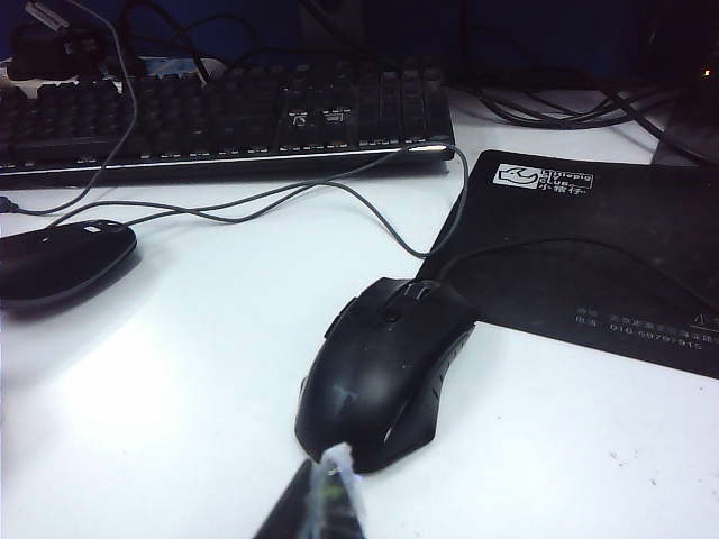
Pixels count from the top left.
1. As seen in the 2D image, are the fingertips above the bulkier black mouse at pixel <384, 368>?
No.
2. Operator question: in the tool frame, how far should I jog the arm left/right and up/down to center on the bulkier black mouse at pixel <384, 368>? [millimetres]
The alignment correction needed for the bulkier black mouse at pixel <384, 368> in the gripper frame is 15 mm right and 73 mm down.
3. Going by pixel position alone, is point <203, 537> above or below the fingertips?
In the picture, point <203, 537> is below the fingertips.
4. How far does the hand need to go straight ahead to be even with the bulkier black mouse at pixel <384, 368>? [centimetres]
The approach-axis offset between the TCP and the bulkier black mouse at pixel <384, 368> is 10.5 cm.
